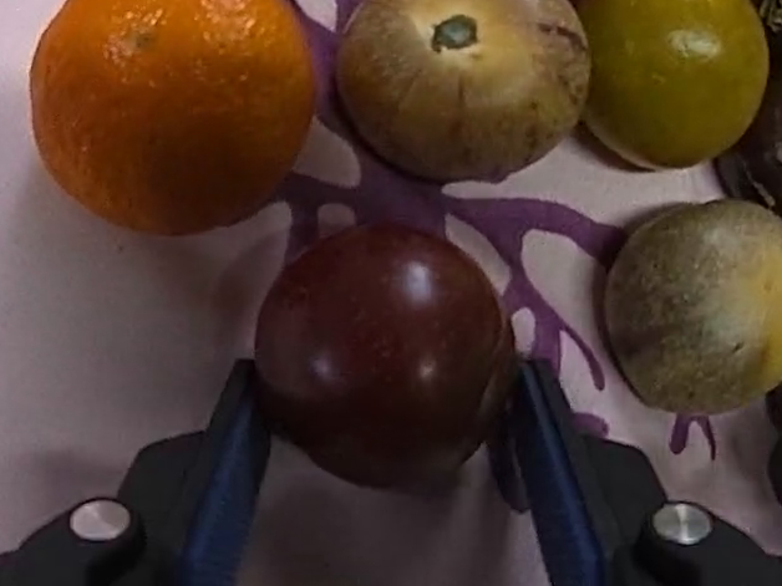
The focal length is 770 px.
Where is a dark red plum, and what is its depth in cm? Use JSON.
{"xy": [386, 352], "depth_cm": 9.6}
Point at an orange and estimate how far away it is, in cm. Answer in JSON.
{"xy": [174, 91], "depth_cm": 10.3}
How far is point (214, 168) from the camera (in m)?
0.11
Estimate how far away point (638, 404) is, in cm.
13.3
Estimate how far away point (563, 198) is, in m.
0.15
